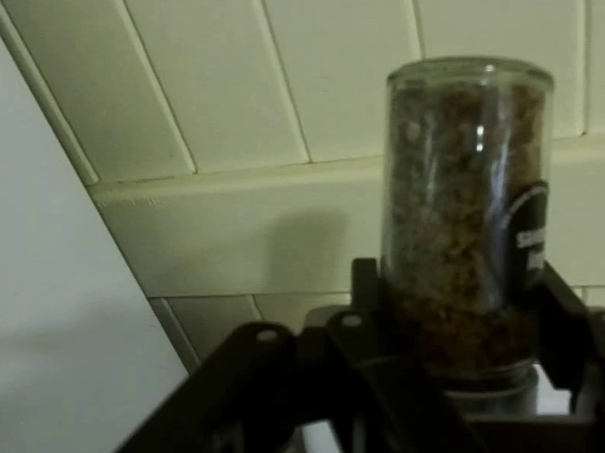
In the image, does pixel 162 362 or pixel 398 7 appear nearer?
pixel 398 7

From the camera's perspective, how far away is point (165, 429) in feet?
0.301

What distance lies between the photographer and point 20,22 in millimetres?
362

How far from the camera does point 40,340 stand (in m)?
0.301

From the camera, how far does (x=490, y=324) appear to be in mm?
131

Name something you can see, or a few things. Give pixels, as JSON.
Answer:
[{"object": "tilted glass spice jar", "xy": [462, 215]}]

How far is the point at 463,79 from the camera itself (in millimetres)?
126

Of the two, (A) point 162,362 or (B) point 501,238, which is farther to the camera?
(A) point 162,362

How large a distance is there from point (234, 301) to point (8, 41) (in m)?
0.239

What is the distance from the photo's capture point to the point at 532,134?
12.9cm

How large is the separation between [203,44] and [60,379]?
0.677ft

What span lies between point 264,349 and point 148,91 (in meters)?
0.292

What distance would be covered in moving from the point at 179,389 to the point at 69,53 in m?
0.323

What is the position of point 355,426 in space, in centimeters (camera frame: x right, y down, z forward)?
(1.0, 3.8, 10.5)

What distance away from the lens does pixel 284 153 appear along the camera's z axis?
0.365 meters

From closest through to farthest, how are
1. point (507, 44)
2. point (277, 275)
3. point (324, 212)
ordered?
point (507, 44) < point (324, 212) < point (277, 275)

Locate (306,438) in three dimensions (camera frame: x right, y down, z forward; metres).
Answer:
(0.004, 0.182, 0.475)

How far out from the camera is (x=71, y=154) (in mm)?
414
